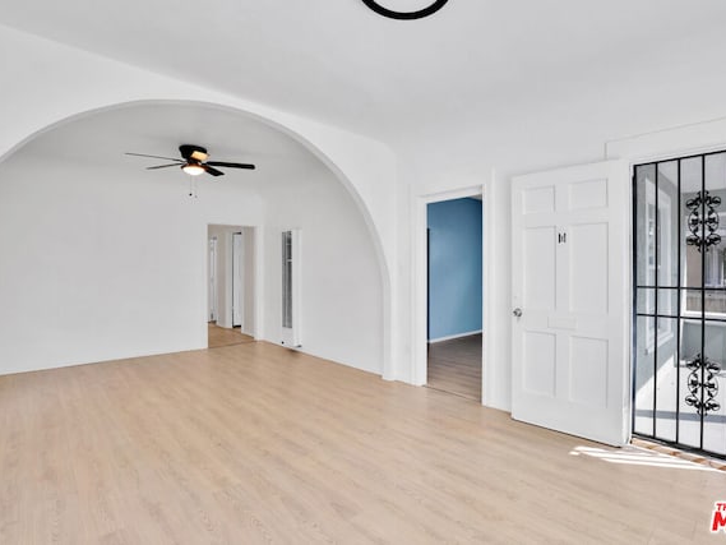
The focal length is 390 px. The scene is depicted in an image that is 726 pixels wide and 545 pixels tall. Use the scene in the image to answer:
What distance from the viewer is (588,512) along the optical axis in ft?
7.00

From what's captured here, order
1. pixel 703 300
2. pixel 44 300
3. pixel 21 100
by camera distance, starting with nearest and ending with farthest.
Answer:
pixel 21 100 → pixel 703 300 → pixel 44 300

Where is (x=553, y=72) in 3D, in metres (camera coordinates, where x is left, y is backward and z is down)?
(-1.36, -2.81, -1.43)

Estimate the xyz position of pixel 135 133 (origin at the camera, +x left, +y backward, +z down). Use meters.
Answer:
(2.36, -4.10, -1.45)

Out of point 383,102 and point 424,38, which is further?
point 383,102

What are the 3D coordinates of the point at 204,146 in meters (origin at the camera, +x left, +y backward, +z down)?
(1.85, -4.62, -1.48)

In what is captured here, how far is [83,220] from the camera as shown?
5.64 m

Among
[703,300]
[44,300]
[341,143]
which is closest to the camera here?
[703,300]

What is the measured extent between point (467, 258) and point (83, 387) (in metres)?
6.34

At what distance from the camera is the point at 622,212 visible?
2.91 m

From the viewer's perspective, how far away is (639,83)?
2824mm

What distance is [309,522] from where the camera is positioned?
6.83 feet

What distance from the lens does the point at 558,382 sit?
3245 millimetres

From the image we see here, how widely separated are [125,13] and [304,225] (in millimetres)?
4172

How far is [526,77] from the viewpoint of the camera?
9.47 ft

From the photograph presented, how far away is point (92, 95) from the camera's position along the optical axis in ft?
8.49

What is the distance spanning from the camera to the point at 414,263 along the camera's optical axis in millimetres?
4491

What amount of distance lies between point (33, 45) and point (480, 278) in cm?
728

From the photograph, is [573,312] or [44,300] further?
[44,300]

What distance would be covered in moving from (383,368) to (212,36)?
12.3ft

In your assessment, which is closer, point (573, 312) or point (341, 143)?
point (573, 312)

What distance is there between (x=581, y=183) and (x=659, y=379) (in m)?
2.37

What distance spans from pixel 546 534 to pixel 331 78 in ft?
10.4
